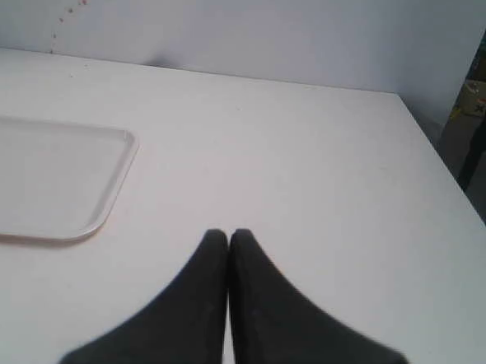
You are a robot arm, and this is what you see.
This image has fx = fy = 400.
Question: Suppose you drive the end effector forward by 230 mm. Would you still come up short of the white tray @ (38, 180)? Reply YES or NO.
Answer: YES

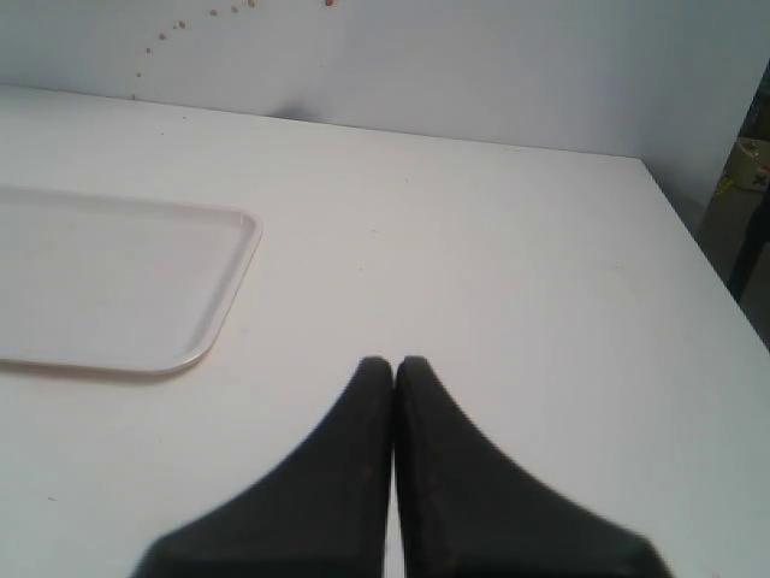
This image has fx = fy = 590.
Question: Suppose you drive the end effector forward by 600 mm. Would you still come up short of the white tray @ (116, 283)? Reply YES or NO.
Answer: NO

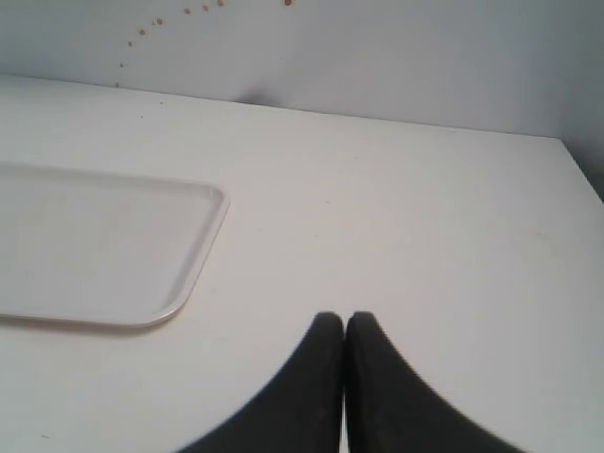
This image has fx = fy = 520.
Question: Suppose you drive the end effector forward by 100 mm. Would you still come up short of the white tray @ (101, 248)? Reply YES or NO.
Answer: YES

